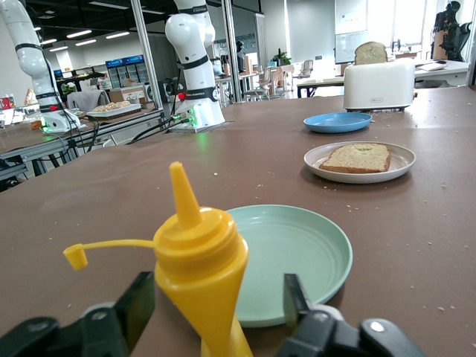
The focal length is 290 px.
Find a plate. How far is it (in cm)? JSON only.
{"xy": [402, 158], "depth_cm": 53.8}
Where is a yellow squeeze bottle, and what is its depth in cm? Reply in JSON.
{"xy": [201, 249], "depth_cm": 11.6}
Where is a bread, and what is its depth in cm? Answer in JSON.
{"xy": [369, 158], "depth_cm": 53.7}
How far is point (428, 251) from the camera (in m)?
0.312
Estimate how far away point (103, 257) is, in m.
0.380
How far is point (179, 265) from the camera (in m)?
0.115
